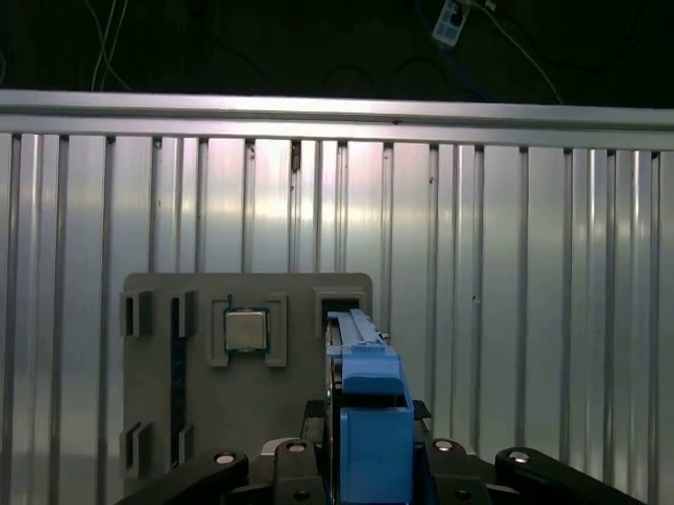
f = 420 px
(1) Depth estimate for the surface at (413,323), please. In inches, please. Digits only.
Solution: 14.1
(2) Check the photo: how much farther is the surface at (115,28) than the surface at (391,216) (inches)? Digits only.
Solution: 32.4
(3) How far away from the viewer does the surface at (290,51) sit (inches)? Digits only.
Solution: 46.7
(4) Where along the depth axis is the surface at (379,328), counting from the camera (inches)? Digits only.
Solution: 14.1
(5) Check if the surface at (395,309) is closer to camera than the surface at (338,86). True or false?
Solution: true
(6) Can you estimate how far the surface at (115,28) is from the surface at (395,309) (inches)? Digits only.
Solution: 50.6
